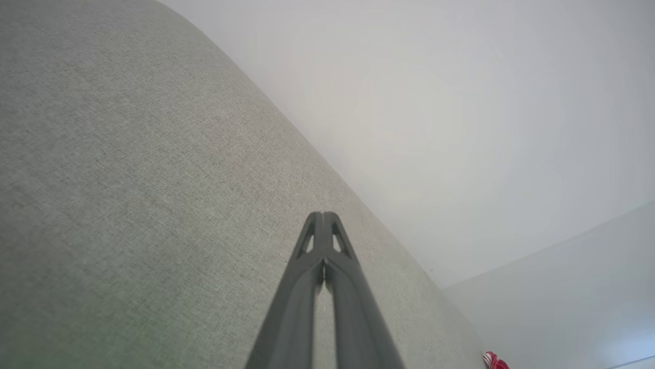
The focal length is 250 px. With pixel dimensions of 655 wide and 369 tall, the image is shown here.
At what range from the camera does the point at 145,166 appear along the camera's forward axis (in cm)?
18.4

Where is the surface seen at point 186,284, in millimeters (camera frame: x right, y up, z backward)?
(-92, -71, -164)

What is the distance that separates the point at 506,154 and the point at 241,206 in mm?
608

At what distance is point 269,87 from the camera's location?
586mm

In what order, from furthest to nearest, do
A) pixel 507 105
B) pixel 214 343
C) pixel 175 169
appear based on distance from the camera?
1. pixel 507 105
2. pixel 175 169
3. pixel 214 343

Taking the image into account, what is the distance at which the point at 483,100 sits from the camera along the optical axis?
52.0 centimetres

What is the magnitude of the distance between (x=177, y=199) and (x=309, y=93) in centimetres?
45.2

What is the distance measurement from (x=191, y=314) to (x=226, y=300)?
2.6 cm

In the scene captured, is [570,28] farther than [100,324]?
Yes

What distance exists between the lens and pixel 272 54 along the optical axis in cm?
54.6

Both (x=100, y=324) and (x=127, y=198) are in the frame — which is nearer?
(x=100, y=324)

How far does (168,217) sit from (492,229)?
77.6 cm

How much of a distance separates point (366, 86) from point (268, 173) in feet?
1.20

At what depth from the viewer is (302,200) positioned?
0.999ft

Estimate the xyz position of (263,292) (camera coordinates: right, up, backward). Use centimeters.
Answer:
(-5.0, -9.2, -20.0)

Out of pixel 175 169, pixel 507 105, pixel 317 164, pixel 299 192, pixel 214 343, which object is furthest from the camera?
pixel 507 105

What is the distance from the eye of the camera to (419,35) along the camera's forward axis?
18.86 inches

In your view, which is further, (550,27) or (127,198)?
(550,27)

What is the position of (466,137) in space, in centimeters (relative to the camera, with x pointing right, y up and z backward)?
(32.1, 9.0, -57.0)

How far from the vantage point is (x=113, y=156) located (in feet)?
0.56

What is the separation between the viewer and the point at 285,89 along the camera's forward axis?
0.58 metres

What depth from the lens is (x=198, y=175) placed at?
215mm

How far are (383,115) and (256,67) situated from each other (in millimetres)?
306
